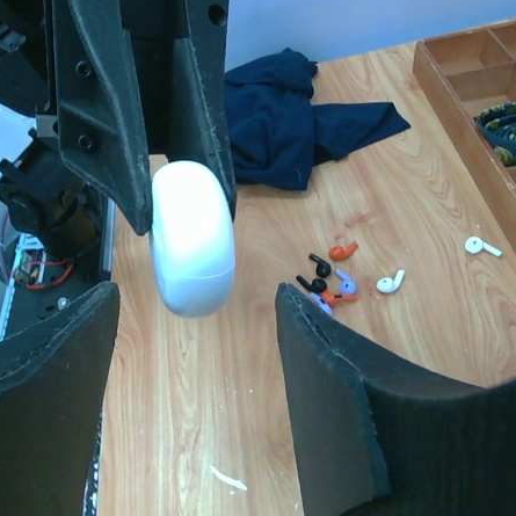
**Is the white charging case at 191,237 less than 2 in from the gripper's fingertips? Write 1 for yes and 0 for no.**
1

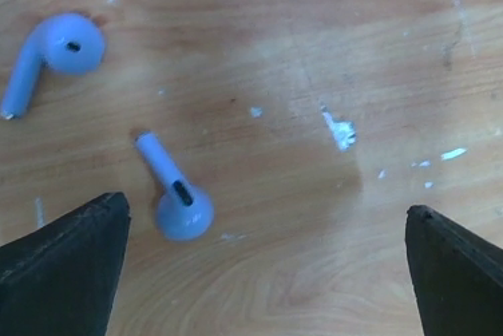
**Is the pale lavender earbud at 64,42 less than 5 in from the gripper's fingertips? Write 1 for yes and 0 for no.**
1

